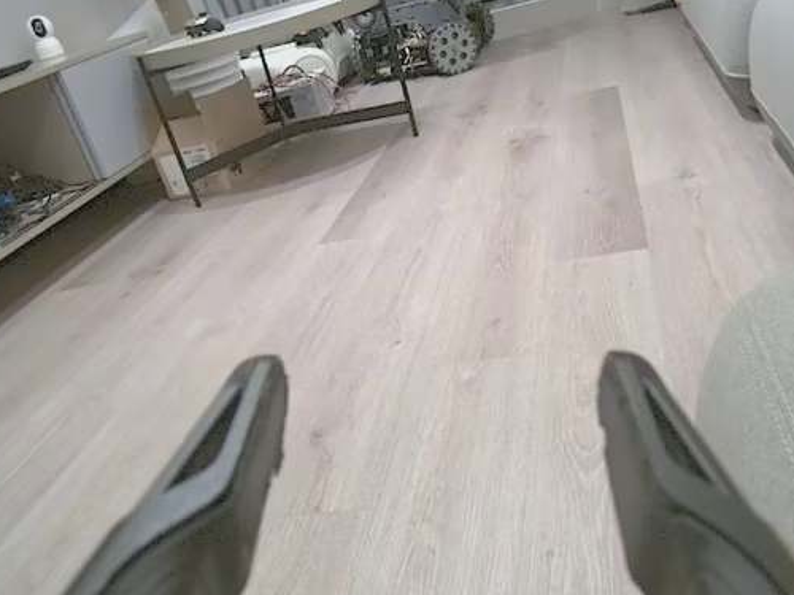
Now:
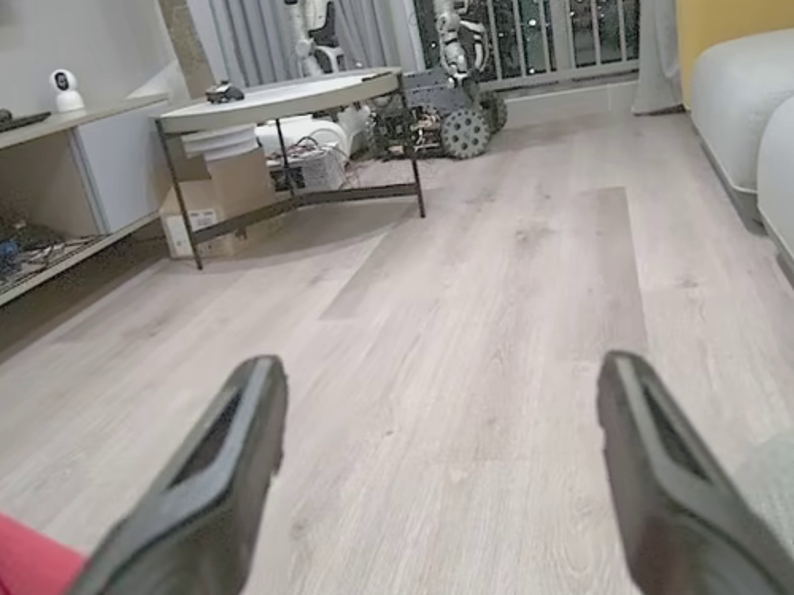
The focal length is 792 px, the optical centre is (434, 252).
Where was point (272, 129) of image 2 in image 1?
[256, 61]
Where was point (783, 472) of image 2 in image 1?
[765, 311]
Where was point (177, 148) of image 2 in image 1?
[162, 86]
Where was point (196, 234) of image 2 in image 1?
[190, 171]
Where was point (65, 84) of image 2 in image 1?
[43, 31]
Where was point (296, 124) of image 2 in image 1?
[280, 53]
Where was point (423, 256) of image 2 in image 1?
[418, 173]
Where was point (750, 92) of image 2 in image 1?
out of view
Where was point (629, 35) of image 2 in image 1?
out of view
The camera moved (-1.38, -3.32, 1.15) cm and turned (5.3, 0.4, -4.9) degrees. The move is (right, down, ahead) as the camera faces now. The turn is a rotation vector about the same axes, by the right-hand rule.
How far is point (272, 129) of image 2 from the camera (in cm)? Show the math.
In image 1: (256, 61)
Lens distortion: small
Without the rotation = (256, 61) rotated by (-5.3, -0.4, 4.9) degrees = (267, 122)
Disparity in y = 122 - 129 = -7 px, too small to triangulate
Depth ≈ 278.8 cm
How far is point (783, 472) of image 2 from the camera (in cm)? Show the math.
In image 1: (765, 311)
Lens distortion: small
Without the rotation = (765, 311) rotated by (-5.3, -0.4, 4.9) degrees = (753, 413)
Disparity in y = 413 - 472 = -59 px
Pixels from centre = 413 - 252 = 161 px
Depth = (focal length * move down - pixels from centre * move ahead) / disparity = (792 * (-3.32) - 161 * 1.15) / (-59) = (-2629.44 - 185.15) / (-59) = -2814.59 / (-59) = 47.7 cm
